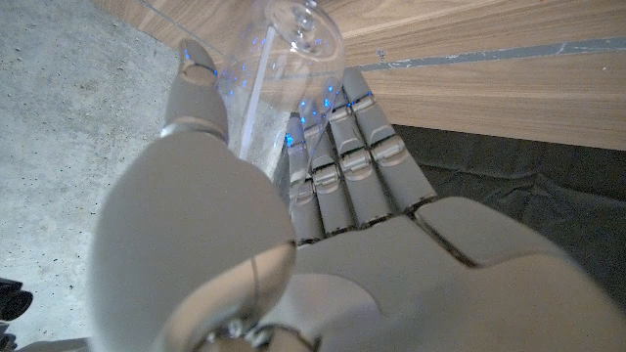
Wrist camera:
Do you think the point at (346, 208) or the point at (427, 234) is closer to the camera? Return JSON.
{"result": "point at (427, 234)"}

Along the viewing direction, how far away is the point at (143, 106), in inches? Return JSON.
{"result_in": 25.9}

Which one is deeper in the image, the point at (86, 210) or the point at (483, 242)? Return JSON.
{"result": "point at (86, 210)"}

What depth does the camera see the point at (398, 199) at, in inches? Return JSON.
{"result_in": 3.7}

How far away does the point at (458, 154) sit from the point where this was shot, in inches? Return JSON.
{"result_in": 19.4}

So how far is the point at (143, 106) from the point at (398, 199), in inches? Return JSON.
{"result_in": 31.8}

